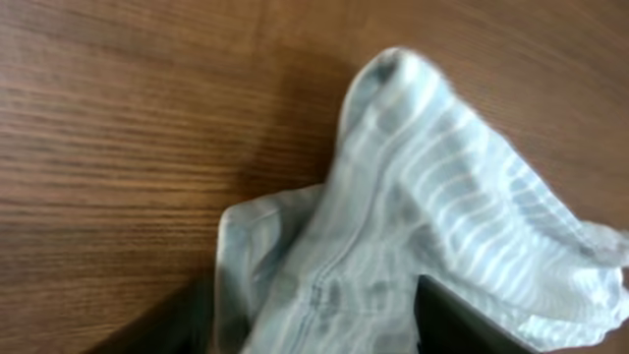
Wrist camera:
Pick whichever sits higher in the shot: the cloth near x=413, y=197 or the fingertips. The cloth near x=413, y=197.
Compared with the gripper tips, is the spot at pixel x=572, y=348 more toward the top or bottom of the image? Bottom.
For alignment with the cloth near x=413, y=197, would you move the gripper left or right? Right.
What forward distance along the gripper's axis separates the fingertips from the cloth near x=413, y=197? 0.051 metres.
